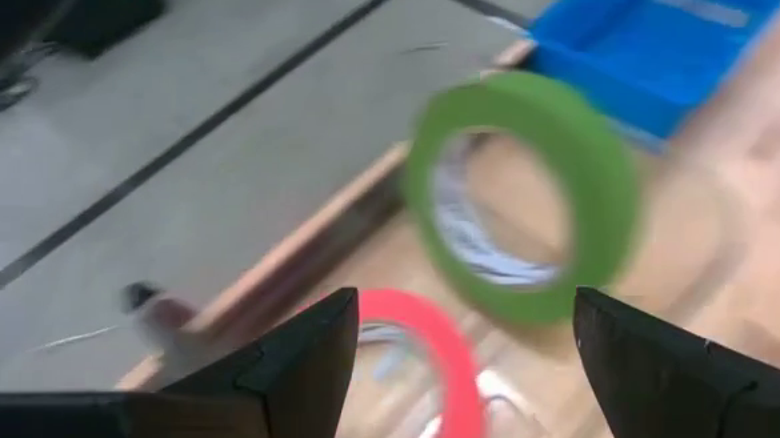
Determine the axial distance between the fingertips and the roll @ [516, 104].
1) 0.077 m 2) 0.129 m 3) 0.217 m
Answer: 1
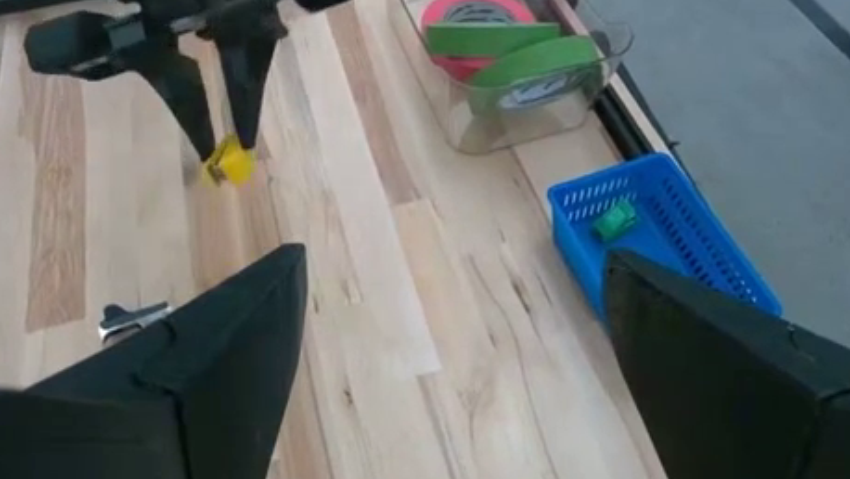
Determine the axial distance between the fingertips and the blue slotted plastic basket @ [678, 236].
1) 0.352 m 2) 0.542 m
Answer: 1
